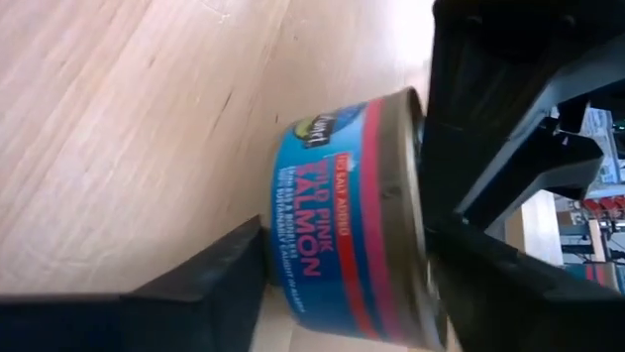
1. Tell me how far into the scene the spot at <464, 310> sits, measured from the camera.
Estimated at 8.0 cm.
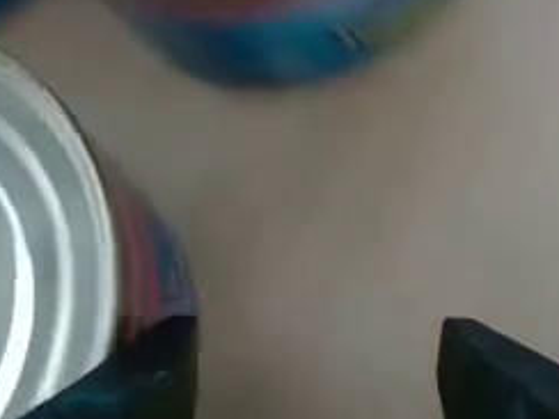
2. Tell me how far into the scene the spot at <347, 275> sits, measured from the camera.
Estimated at 16.3 cm.
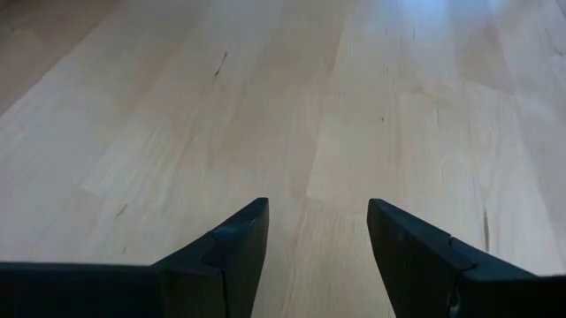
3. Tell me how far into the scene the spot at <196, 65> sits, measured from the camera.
Estimated at 16.3 cm.
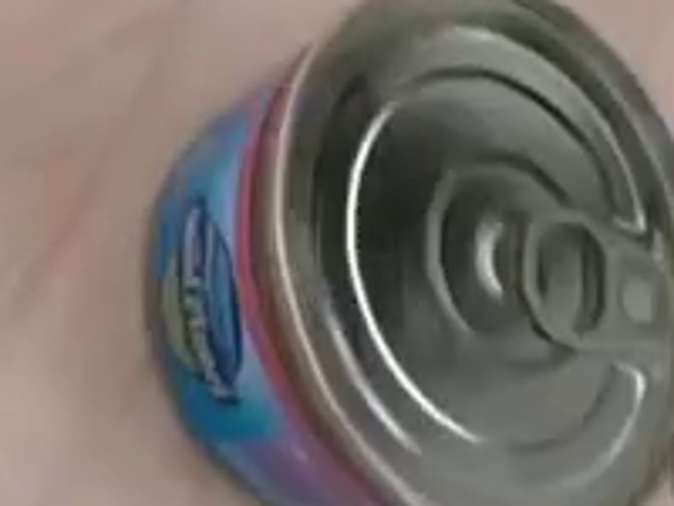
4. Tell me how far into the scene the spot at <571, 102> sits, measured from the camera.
Estimated at 17.1 cm.
